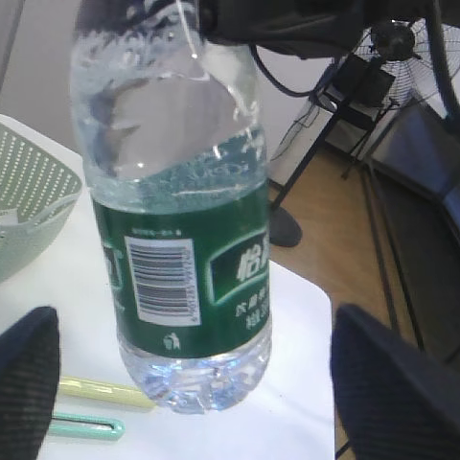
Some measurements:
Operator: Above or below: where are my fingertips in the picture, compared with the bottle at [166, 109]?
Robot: below
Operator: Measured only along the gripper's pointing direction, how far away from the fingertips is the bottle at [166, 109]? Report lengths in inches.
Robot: roughly 2.0 inches
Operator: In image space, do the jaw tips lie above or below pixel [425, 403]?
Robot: above
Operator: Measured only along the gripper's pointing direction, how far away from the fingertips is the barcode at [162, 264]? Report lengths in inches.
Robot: roughly 1.7 inches
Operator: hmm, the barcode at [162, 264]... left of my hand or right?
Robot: left
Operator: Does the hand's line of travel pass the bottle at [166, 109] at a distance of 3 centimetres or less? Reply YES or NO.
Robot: NO
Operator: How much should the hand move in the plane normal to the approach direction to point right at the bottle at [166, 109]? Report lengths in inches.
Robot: 0.4 inches left / 2.0 inches up
